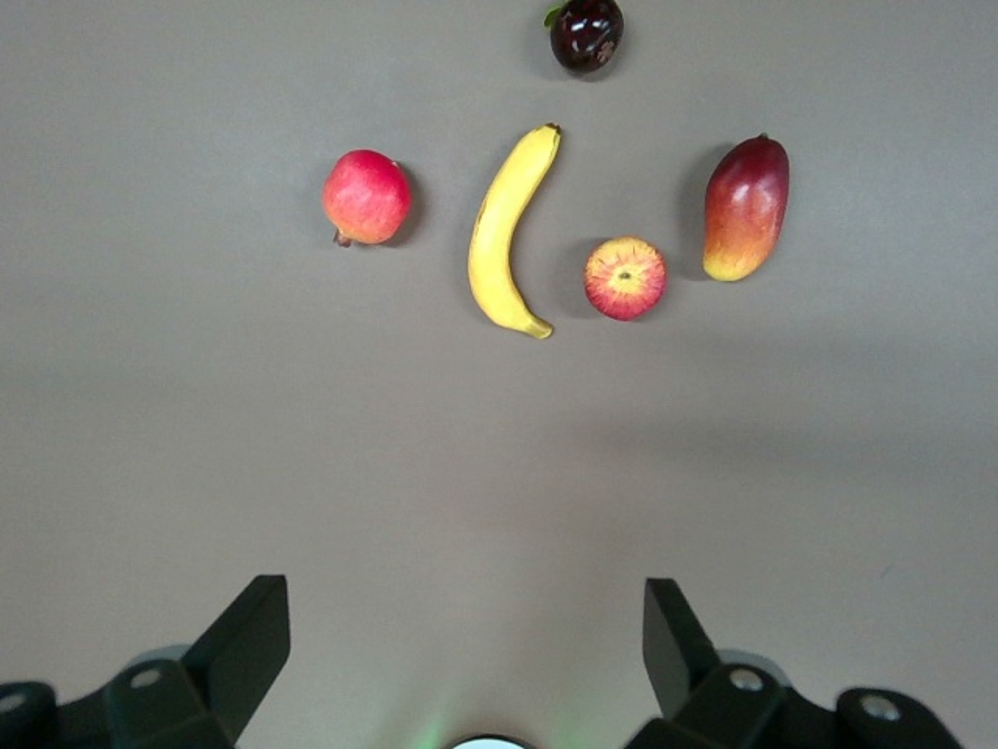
Q: From which side of the photo should a sideways-moving cover start so that the banana stays visible longer than the oblong red-yellow mango-like fruit @ (750, 180), right or left?
A: right
Q: If something struck the oblong red-yellow mango-like fruit @ (750, 180) on its right as seen in the photo, would the oblong red-yellow mango-like fruit @ (750, 180) move toward the middle or the edge of the frame?
A: the middle
Q: If the picture loses rows of pixels from its top, does the banana outlast the dark purple fruit @ (587, 27)?
A: yes
Q: If this photo were rotated 180 degrees, which would then sit nearer the top edge, the banana or the apple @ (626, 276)?
A: the apple
Q: If the items were listed from top to bottom as they appear in the image, would the apple come after the dark purple fruit @ (587, 27)?
A: yes
